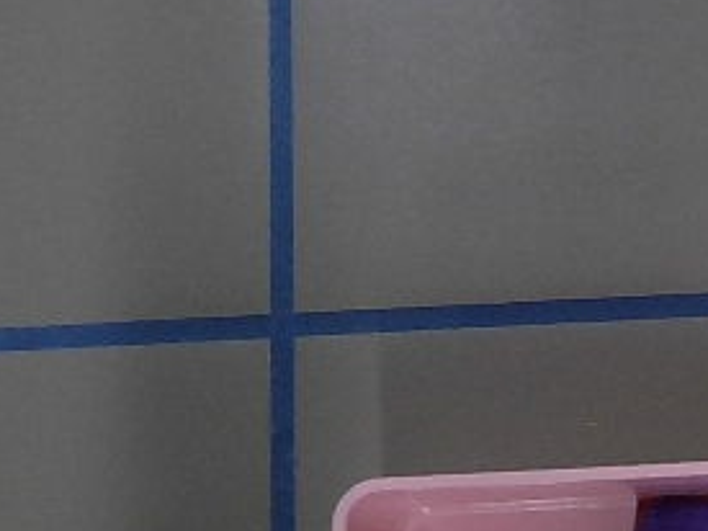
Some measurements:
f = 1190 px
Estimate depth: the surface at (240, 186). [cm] 52.3 cm
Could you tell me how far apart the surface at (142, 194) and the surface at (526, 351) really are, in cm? 17.7 cm
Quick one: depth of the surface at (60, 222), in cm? 53.2 cm
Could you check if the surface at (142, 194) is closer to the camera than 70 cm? yes
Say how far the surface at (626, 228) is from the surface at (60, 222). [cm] 24.1 cm
